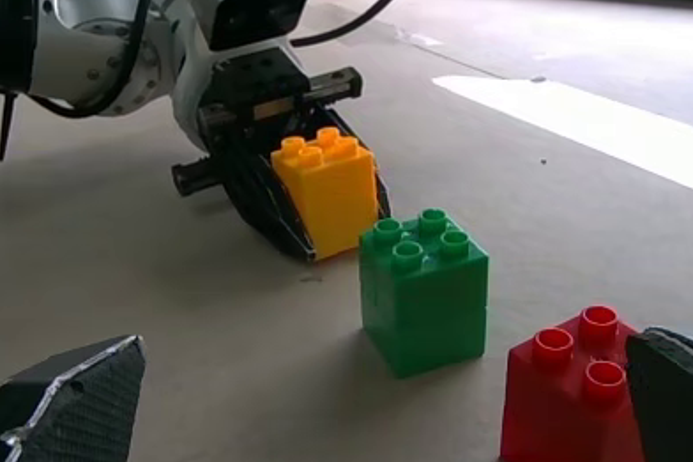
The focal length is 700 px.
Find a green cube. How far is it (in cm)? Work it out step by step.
Pixel: (421, 268)
Edges: (421, 213), (430, 369)
Apparent size = sqrt((430 - 421)**2 + (369 - 213)**2) = 156 px
Actual size ~ 4.9 cm
Depth = focal length * actual size / apparent size = 700 * 4.9 / 156 = 22.0 cm
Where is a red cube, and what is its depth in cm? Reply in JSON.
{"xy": [571, 436], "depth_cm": 16.1}
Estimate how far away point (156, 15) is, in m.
0.345
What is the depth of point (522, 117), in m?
0.381
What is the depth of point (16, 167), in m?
0.378
